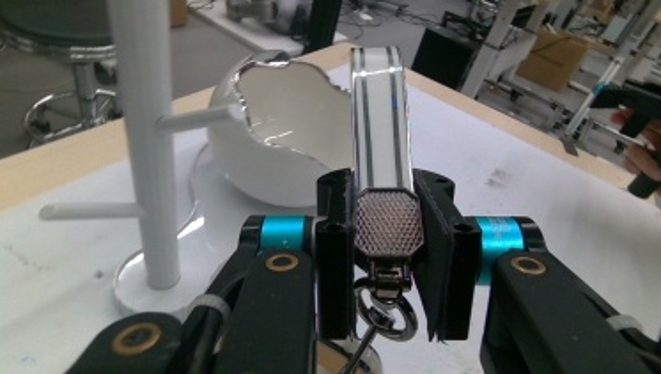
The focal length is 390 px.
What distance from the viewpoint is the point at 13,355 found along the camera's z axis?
21.4 cm

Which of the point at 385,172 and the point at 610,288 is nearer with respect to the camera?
the point at 385,172

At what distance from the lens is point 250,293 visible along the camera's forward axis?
0.211 ft

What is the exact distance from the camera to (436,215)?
0.281ft

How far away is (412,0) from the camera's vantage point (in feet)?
11.999

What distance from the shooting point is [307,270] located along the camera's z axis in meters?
0.070

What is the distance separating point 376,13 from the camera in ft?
10.811

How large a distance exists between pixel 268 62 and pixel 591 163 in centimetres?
54.6

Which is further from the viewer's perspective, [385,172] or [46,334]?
[46,334]

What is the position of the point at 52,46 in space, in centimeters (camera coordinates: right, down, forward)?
(-61.9, -31.2, 87.0)

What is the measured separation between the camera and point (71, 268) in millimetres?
259

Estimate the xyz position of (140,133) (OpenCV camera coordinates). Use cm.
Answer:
(-8.5, -2.4, 17.4)

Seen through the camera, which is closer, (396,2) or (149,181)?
(149,181)

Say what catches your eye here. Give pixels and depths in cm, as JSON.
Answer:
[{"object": "striped strap", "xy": [376, 112], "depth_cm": 11.6}]

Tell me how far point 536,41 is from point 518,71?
0.217 m

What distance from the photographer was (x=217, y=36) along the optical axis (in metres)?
2.226

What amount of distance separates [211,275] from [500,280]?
227 mm

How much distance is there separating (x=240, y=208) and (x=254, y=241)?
23.4 cm
